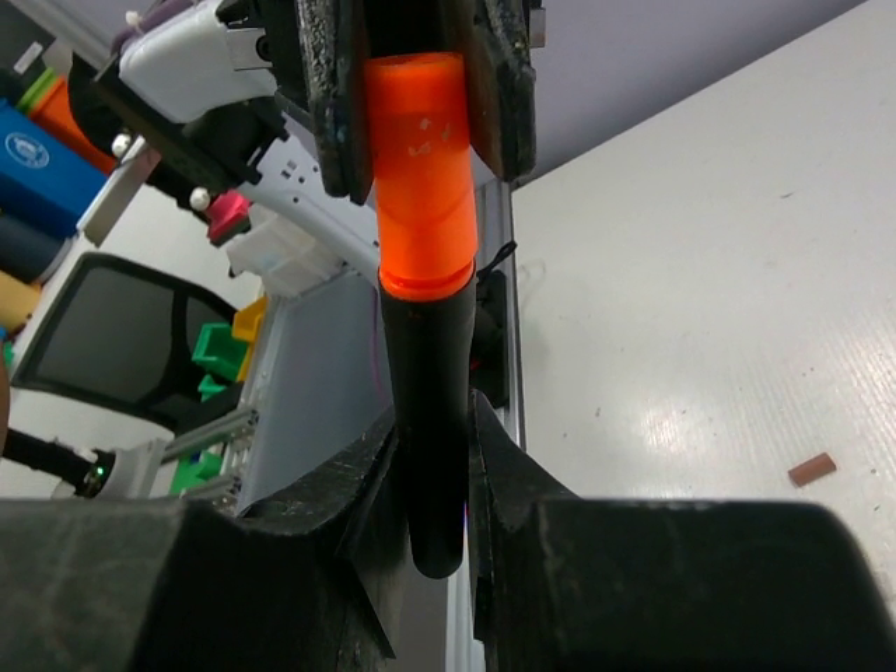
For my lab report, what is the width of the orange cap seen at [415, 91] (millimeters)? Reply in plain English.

The estimated width of the orange cap seen at [415, 91] is 13 millimeters.

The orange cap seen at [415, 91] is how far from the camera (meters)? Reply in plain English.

In this image, the depth of the orange cap seen at [415, 91] is roughly 0.068 meters.

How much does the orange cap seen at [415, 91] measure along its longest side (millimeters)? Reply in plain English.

The object referred to as the orange cap seen at [415, 91] is roughly 34 millimeters long.

